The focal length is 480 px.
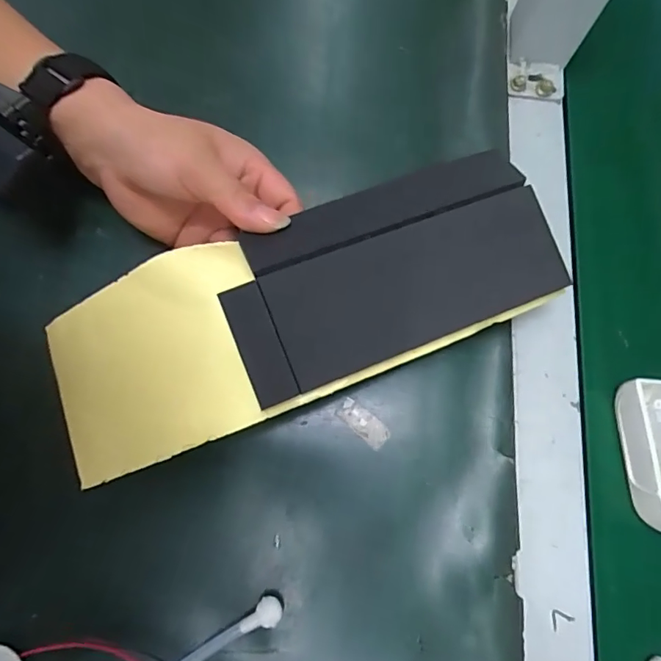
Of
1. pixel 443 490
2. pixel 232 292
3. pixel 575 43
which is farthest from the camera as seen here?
pixel 575 43

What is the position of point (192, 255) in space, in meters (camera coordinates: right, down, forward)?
(-0.071, -0.039, 0.247)

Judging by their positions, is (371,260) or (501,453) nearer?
(371,260)

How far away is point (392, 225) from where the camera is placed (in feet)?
0.810

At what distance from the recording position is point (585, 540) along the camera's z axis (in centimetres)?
27.0

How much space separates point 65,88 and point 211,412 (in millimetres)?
189

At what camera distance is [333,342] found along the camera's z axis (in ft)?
0.788

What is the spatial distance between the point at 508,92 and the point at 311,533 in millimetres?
318

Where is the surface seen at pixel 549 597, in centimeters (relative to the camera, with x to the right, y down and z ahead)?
(11.9, 14.4, 26.0)

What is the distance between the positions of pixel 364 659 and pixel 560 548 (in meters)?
0.122

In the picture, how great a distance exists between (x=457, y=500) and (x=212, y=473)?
0.139m

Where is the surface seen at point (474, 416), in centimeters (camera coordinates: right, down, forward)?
(8.4, 5.0, 28.0)

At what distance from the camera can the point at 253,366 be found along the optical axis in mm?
234

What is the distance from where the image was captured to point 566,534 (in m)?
0.269

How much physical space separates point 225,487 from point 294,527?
0.045 meters

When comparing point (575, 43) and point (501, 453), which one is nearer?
point (501, 453)

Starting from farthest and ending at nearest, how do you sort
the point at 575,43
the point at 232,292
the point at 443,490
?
the point at 575,43 → the point at 443,490 → the point at 232,292

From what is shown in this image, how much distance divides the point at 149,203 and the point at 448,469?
0.740ft

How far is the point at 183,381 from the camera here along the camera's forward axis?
24.5 centimetres

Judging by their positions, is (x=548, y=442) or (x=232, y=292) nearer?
(x=232, y=292)

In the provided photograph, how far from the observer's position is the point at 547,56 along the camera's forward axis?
33.0 centimetres

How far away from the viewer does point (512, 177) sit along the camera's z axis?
0.868ft

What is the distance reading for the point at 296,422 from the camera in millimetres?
277
